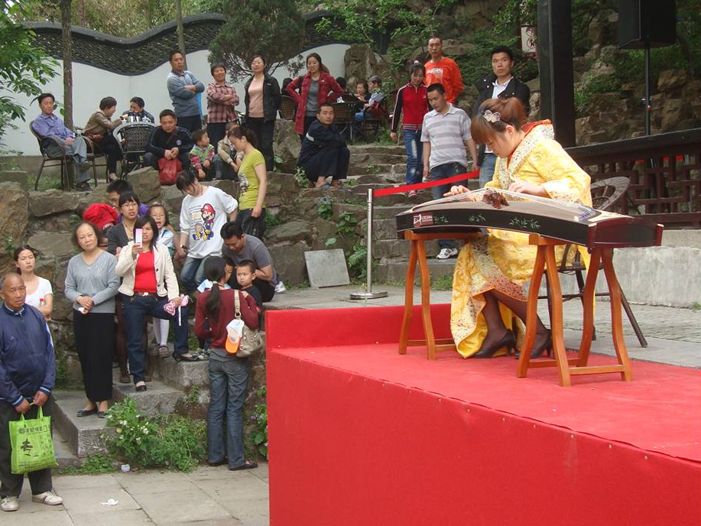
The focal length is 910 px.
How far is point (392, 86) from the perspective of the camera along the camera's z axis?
17501 mm

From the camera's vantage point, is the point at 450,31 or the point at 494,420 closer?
the point at 494,420

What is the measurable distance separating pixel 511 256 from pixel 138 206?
4.93 m

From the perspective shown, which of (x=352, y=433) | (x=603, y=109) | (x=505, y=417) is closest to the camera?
(x=505, y=417)

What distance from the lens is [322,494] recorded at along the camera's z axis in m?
4.44

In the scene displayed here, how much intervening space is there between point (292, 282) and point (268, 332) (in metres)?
5.60

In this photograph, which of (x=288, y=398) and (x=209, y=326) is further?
(x=209, y=326)

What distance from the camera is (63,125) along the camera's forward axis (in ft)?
38.0

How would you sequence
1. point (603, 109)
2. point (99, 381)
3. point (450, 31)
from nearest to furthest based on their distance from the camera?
point (99, 381)
point (603, 109)
point (450, 31)

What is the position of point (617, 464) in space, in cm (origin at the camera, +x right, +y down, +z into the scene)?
(74, 56, 253)

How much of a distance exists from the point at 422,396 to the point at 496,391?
0.94 feet

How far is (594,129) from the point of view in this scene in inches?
487

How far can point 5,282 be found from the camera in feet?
20.6

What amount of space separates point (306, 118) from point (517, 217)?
29.9ft

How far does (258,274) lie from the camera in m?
8.34

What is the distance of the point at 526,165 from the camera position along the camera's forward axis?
4.20m

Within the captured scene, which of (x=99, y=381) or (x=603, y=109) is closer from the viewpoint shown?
(x=99, y=381)

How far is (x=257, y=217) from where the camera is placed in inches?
368

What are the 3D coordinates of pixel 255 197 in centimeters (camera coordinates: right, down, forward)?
(-98, -67, 941)

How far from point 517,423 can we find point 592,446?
35 centimetres

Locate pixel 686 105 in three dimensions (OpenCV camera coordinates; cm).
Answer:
(257, -120, 696)

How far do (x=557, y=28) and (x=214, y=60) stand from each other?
955 centimetres

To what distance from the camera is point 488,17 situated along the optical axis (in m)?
18.1
